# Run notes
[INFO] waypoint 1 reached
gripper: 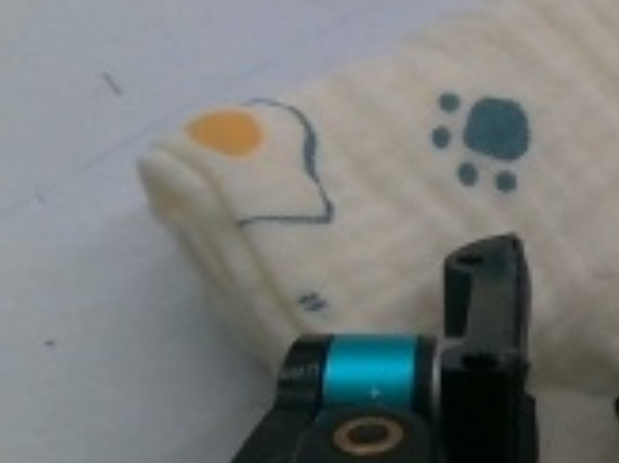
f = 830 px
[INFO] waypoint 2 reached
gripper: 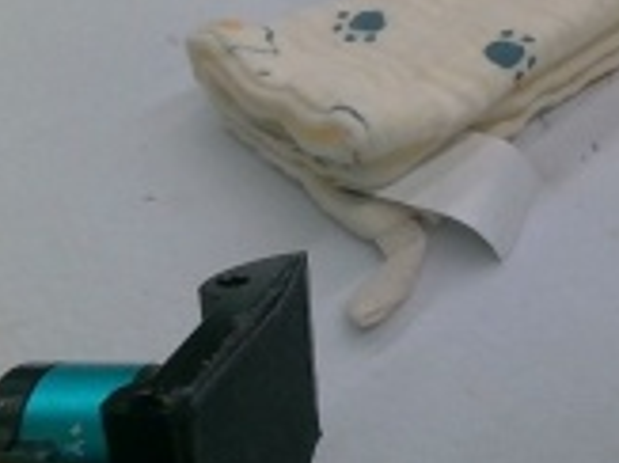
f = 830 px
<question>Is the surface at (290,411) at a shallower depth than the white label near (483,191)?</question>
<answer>Yes.</answer>
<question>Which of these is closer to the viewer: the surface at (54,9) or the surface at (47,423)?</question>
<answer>The surface at (47,423).</answer>
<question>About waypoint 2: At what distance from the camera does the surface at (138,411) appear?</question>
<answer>73mm.</answer>
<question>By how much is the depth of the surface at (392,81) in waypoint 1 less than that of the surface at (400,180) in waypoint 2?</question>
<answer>98mm.</answer>
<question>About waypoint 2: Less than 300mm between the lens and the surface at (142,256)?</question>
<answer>Yes.</answer>
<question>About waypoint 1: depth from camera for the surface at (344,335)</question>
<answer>85mm.</answer>
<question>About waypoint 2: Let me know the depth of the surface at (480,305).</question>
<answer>190mm.</answer>
